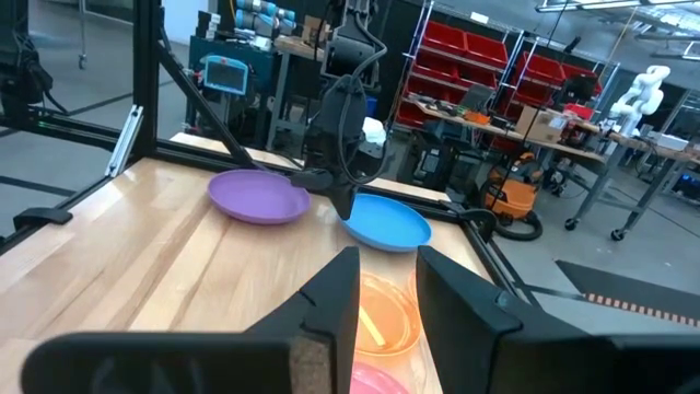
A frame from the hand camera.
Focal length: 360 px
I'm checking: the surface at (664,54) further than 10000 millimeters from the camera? No
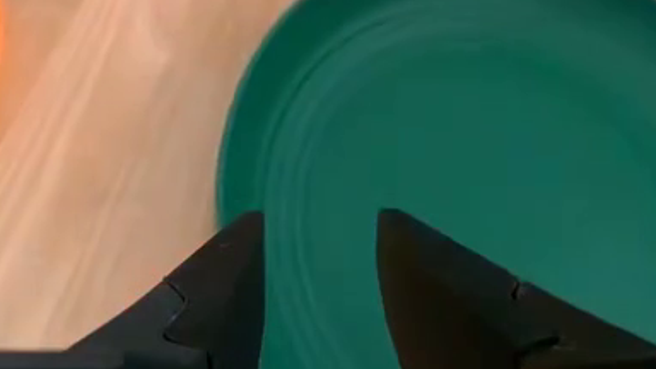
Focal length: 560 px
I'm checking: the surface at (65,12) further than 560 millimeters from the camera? No
